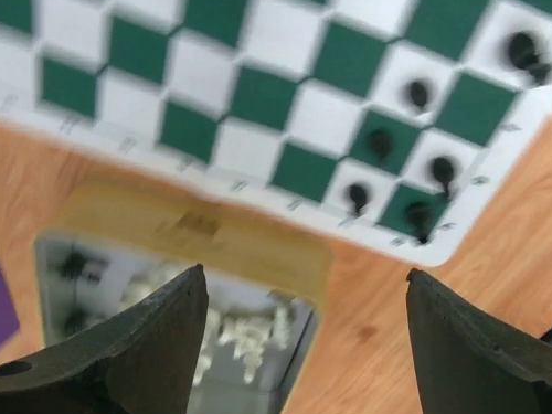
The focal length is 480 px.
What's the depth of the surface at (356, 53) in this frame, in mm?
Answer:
Around 251 mm
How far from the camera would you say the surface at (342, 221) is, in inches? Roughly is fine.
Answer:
Around 12 in
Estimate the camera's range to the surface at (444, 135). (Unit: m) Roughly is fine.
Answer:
Around 0.27 m
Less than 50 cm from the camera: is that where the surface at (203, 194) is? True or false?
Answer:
True
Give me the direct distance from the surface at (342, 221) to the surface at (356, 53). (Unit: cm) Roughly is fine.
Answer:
Around 11 cm
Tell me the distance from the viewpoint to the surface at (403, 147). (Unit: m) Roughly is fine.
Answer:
Around 0.28 m
